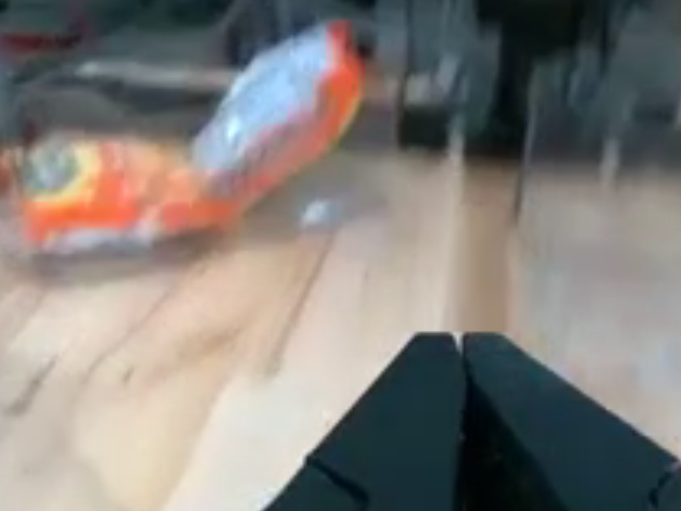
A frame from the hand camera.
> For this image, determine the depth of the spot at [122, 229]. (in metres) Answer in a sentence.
In this image, the depth of the spot at [122, 229] is roughly 0.566 m.
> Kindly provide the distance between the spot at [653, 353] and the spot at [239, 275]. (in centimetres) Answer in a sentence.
Taking depth into account, the spot at [653, 353] and the spot at [239, 275] are 22.1 cm apart.
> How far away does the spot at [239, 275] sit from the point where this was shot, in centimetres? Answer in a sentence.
The camera sees the spot at [239, 275] at a depth of 58.2 cm.
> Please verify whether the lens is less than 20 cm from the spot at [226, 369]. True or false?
False
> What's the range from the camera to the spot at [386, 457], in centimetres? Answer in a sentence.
The distance between the lens and the spot at [386, 457] is 7.6 cm.
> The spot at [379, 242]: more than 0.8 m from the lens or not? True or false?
False
